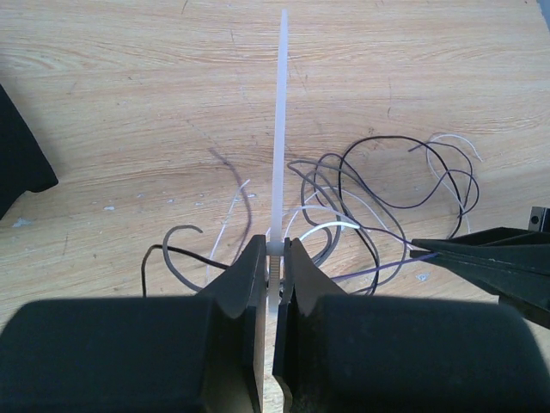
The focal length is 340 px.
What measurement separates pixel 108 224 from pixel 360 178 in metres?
0.270

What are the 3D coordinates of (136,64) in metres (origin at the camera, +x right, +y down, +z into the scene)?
(-0.139, -0.142, 0.334)

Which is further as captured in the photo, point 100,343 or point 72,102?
point 72,102

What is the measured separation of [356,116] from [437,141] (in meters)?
0.126

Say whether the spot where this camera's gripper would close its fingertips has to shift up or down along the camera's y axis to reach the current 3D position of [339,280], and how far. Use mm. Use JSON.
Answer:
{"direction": "down", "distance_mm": 59}

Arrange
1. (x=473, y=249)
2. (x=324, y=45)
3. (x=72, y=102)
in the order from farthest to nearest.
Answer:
(x=324, y=45) > (x=72, y=102) > (x=473, y=249)

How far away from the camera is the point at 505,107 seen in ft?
1.670

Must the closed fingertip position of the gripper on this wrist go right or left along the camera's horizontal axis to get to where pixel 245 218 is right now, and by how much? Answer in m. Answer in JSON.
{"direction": "left", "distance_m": 0.023}

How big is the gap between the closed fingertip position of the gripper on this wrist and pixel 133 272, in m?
0.189

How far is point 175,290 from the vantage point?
0.300 metres

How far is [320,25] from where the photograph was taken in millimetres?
424

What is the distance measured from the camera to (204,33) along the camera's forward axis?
1.202ft

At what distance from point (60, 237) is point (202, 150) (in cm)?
14.7

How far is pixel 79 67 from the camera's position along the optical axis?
0.315m

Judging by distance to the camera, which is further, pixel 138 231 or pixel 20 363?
pixel 138 231

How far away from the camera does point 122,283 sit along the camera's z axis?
288 mm

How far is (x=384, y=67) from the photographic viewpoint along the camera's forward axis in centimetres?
44.5

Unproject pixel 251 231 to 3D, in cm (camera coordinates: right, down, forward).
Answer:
(-2.3, 2.4, 33.6)

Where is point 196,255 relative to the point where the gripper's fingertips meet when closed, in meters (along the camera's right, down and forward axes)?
(-0.067, 0.027, 0.163)

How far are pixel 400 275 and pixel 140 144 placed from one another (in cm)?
31.0

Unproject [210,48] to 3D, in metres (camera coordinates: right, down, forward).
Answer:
(-0.071, -0.173, 0.365)

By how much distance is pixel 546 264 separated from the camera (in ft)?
0.629

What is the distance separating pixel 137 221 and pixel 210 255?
7.2cm

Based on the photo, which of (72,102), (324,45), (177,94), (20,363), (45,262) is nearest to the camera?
(20,363)

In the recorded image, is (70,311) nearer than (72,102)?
Yes

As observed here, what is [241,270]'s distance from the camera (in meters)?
0.101

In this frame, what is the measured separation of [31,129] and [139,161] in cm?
9.2
